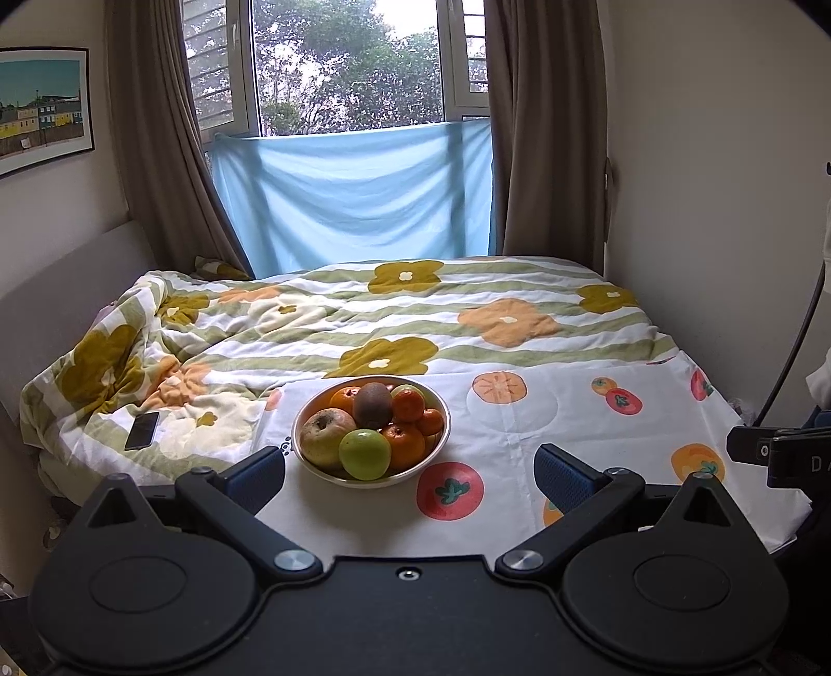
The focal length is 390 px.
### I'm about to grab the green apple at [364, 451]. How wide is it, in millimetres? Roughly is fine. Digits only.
53

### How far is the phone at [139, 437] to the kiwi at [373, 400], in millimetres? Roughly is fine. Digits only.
693

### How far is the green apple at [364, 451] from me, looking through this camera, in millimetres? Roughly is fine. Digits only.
387

